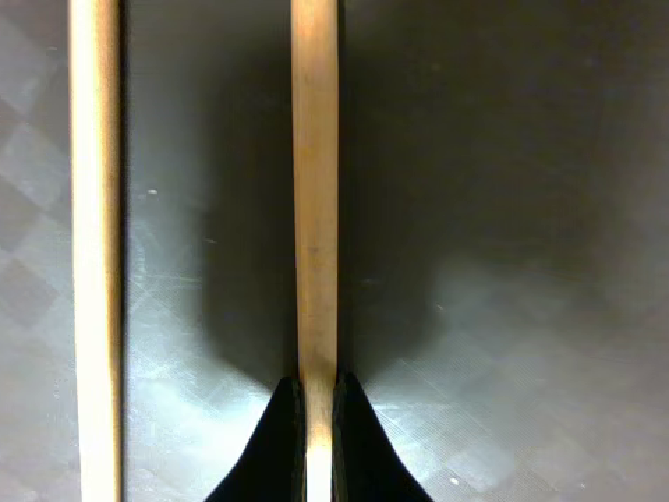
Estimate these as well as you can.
> Distance of the point at (538, 170) from the lens in inches? Leave out the unit.
3.3
> So how far away from us is the point at (239, 254) in this picture in inches? Leave out the unit.
3.5
> What is the depth value of the point at (556, 140) in inches? Leave out the unit.
3.2
> Measure how far the point at (556, 140) and the point at (364, 326) are from each other. Answer in inches. Leave out the unit.
2.0
> How far is the point at (481, 123) from where the picture was taken in inches? Leave out the unit.
3.2
> camera to the point at (315, 81) distance pls
Answer in inches. Leave out the unit.
3.1
> Depth estimate for the point at (555, 170), please. Answer in inches. Leave out the unit.
3.3
